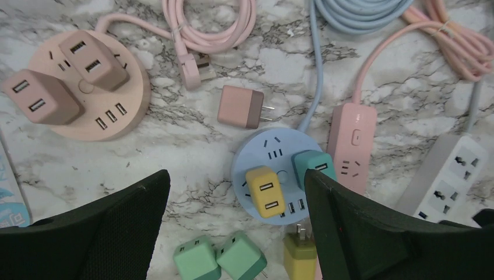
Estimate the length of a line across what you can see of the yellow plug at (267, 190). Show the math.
Physical size ≈ 2.8 cm
Opposite edges: (251, 196), (280, 187)
Apparent size = √((280 - 251)² + (196 - 187)²) = 30 px
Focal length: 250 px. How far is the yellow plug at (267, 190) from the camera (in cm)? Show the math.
Distance from the camera = focal length · physical size / apparent size = 250 · 2.8 / 30 = 23.3 cm
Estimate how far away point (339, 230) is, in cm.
9.6
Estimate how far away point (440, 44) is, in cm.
31.9
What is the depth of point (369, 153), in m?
0.291
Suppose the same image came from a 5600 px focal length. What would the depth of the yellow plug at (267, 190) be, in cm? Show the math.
Distance from the camera = focal length · physical size / apparent size = 5600 · 2.8 / 30 = 522.7 cm
